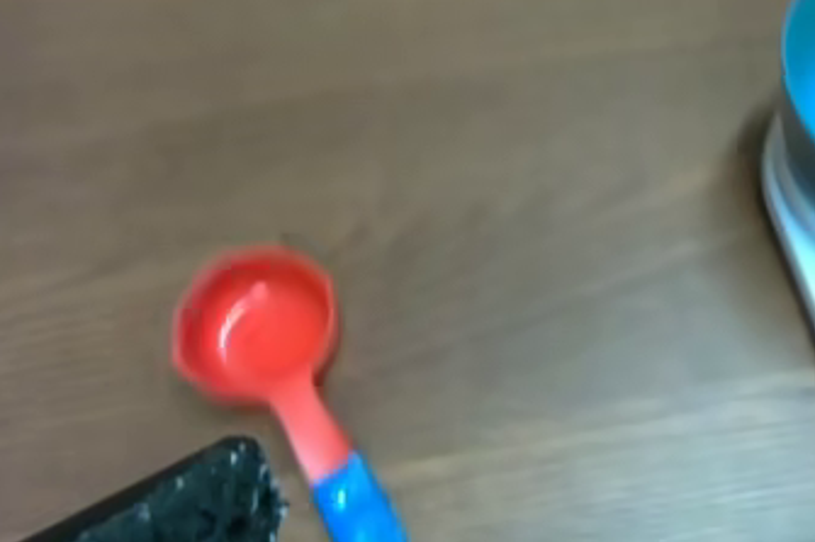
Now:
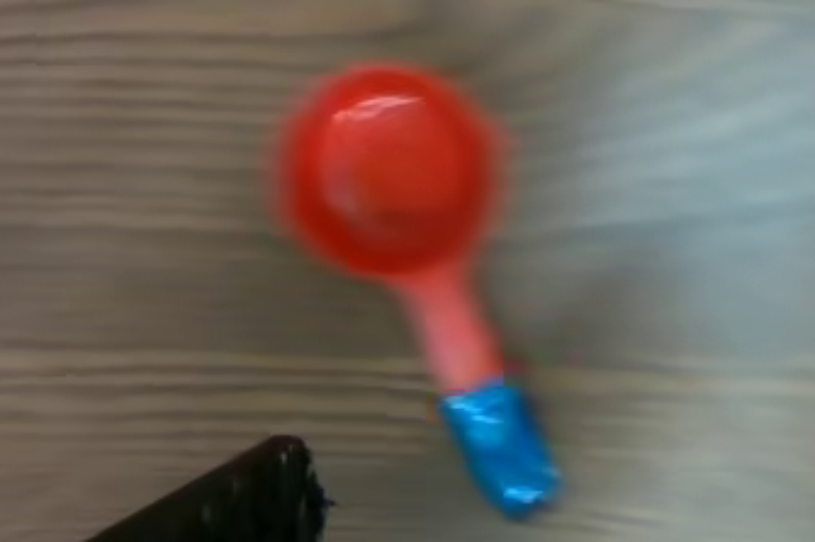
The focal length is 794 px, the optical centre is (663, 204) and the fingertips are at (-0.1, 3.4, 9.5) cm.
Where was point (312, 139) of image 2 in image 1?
[198, 313]
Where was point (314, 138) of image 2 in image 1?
[199, 312]
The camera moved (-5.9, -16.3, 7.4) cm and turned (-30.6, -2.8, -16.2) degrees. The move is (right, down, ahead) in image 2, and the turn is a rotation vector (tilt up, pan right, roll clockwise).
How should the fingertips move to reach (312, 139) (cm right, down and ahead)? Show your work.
Match in image 1: (198, 313)
Lens distortion: small
With the camera's turn undone = (198, 313) rotated by (30.6, 2.8, 16.2) degrees = (248, -270)
Parallax in y = -270 - 139 = -409 px
Pixels from centre = -270 - 204 = -474 px
Depth = (focal length × move down - pixels from centre × move ahead) / parallax = (794 × (-16.3) - (-474) × 7.4) / (-409) = (-12942.2 - (-3507.6)) / (-409) = -9434.6 / (-409) = 23.1 cm
Right of the camera = (x - centre x) × depth / focal length = (312 - 663) × 23.1 / 794 = -10.2 cm
Down from the camera = (y - centre y) × depth / focal length = (139 - 204) × 23.1 / 794 = -1.9 cm
From the fingertips = (right, down, depth) - fingertips = (-10.2, -1.9, 23.1) - (-0.1, 3.4, 9.5) = (-10.1, -5.3, 13.6) cm
Between the fingers? no
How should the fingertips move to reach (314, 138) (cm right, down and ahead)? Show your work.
Match in image 1: (199, 312)
Lens distortion: small
With the camera's turn undone = (199, 312) rotated by (30.6, 2.8, 16.2) degrees = (249, -270)
Parallax in y = -270 - 138 = -408 px
Pixels from centre = -270 - 204 = -474 px
Depth = (focal length × move down - pixels from centre × move ahead) / parallax = (794 × (-16.3) - (-474) × 7.4) / (-408) = (-12942.2 - (-3507.6)) / (-408) = -9434.6 / (-408) = 23.1 cm
Right of the camera = (x - centre x) × depth / focal length = (314 - 663) × 23.1 / 794 = -10.2 cm
Down from the camera = (y - centre y) × depth / focal length = (138 - 204) × 23.1 / 794 = -1.9 cm
From the fingertips = (right, down, depth) - fingertips = (-10.2, -1.9, 23.1) - (-0.1, 3.4, 9.5) = (-10.1, -5.3, 13.6) cm
Between the fingers? no
